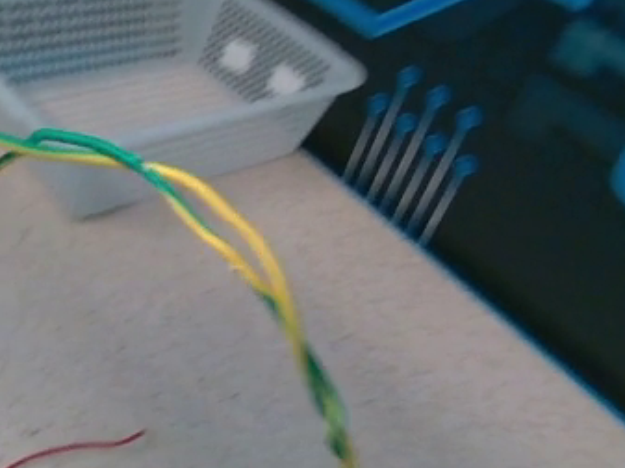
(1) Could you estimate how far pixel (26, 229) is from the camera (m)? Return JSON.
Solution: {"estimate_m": 0.569}
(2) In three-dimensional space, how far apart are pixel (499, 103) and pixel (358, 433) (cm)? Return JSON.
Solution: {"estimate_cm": 30.7}
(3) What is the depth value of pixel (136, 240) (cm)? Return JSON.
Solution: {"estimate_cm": 59.9}
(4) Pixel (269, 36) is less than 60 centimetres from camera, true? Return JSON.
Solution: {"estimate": false}
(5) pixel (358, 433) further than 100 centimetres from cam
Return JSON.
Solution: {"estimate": false}
